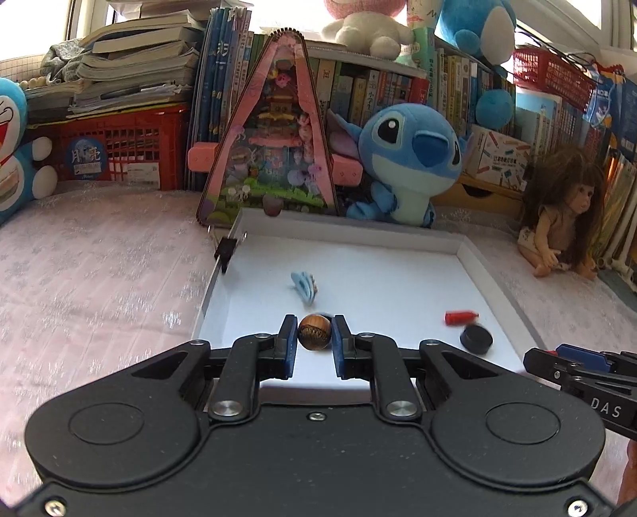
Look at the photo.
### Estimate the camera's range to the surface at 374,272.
32.9 centimeters

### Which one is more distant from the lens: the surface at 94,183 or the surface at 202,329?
the surface at 94,183

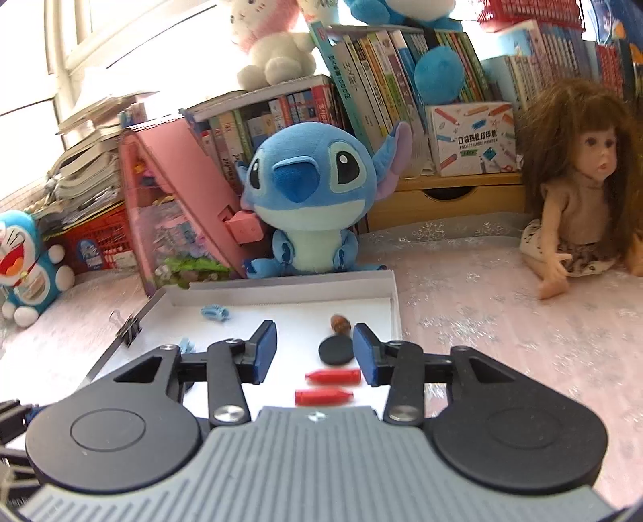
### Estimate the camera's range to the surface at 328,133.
29.3 centimeters

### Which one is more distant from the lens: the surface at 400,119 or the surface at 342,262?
the surface at 400,119

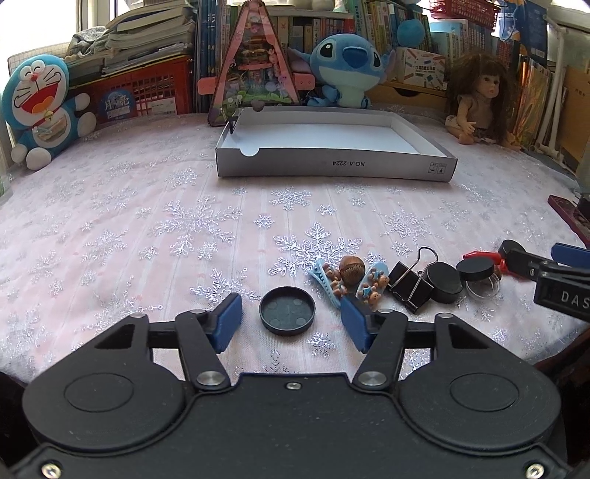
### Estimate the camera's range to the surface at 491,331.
15.2 centimeters

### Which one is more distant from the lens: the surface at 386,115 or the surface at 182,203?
the surface at 386,115

